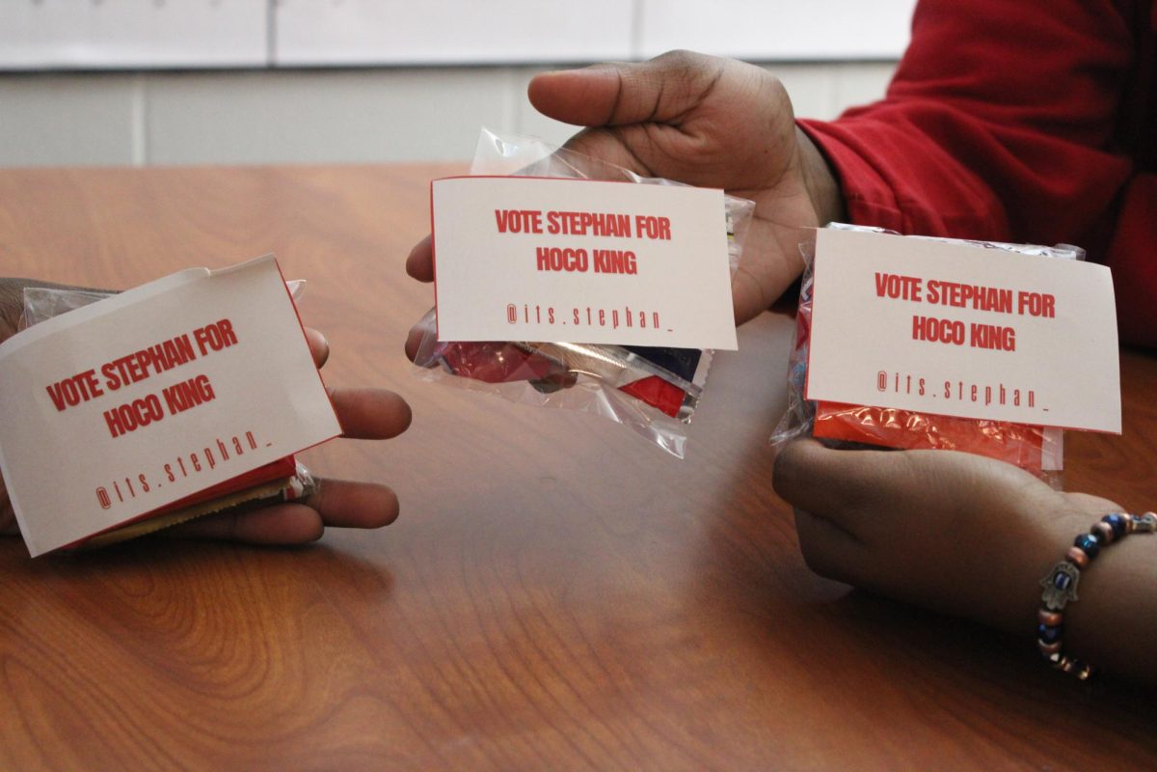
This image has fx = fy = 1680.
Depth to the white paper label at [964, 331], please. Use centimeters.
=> 50.2 centimeters
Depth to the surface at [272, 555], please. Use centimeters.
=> 50.3 centimeters
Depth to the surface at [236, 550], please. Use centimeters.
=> 50.5 centimeters
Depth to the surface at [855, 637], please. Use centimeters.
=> 47.4 centimeters
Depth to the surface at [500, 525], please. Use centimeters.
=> 52.1 centimeters
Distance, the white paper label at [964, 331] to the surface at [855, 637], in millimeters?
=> 98 millimeters
